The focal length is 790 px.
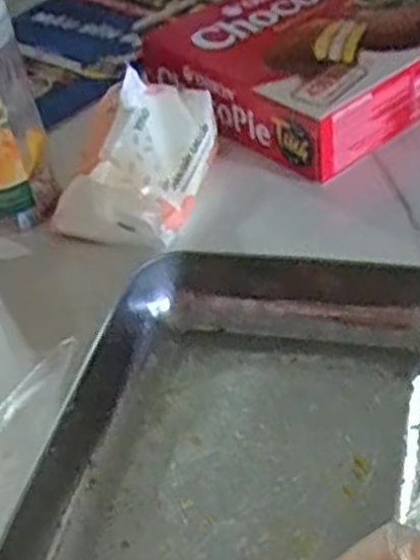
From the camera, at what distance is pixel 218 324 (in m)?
0.489

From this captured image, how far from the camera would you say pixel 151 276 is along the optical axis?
0.486 meters

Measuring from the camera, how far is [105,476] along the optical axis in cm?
42.0

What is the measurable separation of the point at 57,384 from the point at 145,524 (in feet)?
0.293

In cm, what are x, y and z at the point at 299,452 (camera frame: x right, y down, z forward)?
(4.8, 9.3, 42.0)

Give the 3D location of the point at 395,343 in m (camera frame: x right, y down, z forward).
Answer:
(0.108, 0.037, 0.453)

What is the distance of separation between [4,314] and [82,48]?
338 millimetres

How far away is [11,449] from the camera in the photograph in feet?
1.366

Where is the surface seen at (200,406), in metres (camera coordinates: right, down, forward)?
(-0.005, 0.072, 0.449)

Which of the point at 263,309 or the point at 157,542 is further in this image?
the point at 263,309

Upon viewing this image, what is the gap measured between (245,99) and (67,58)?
0.896 feet

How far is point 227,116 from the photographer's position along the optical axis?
65.6 centimetres

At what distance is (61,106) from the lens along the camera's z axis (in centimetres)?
73.2

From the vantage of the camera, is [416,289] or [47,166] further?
[47,166]

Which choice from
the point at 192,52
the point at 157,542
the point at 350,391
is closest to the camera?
the point at 157,542

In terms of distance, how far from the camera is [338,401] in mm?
438

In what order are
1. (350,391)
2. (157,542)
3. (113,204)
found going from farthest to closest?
(113,204) > (350,391) > (157,542)

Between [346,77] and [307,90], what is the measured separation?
34 millimetres

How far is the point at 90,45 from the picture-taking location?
812 millimetres

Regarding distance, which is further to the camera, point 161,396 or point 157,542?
point 161,396

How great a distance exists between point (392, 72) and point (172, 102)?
17.0 cm

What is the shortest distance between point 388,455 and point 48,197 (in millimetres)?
335

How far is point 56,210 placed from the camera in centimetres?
58.8
